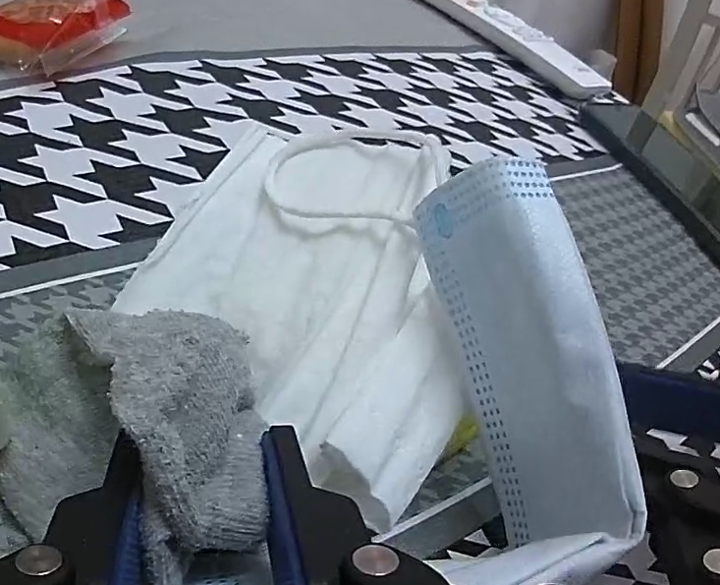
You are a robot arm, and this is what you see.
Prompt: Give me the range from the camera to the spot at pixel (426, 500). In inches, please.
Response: 5.9 in.

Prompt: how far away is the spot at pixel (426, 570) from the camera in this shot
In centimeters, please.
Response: 8.1 cm.

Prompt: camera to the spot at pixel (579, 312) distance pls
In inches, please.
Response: 4.8 in.

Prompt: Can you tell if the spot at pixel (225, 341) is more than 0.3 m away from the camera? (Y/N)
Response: N.

